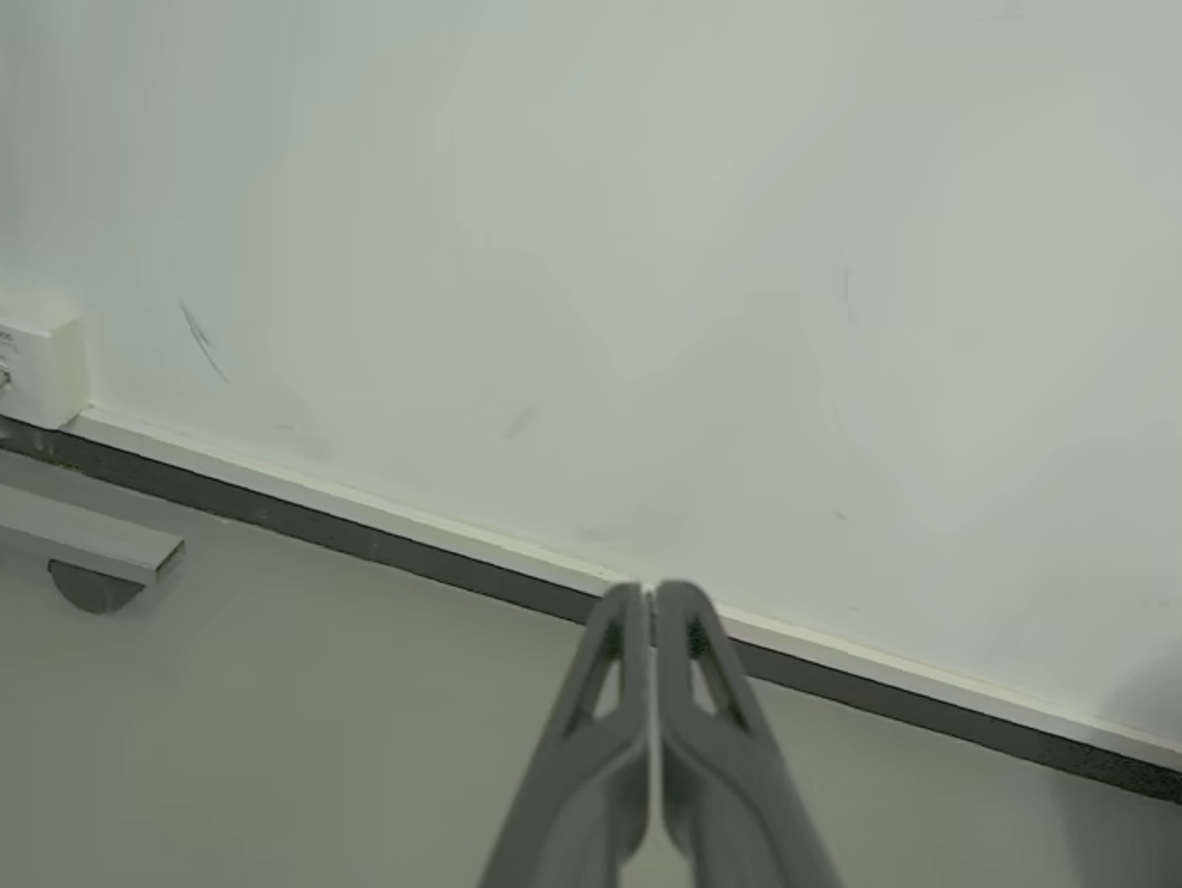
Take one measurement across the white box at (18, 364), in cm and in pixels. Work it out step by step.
Real size ≈ 10.1 cm
Edges: (11, 294), (25, 421)
Size in the image = √((25 − 11)² + (421 − 294)²) = 128 px
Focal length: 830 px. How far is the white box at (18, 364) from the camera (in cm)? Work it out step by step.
Depth = focal length × real size ÷ size in the image = 830 × 10.1 ÷ 128 = 65.5 cm
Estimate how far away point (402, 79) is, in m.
0.54
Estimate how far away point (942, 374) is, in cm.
60.7
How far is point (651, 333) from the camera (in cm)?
61.8
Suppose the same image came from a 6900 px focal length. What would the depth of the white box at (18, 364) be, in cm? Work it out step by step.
Depth = focal length × real size ÷ size in the image = 6900 × 10.1 ÷ 128 = 544.5 cm
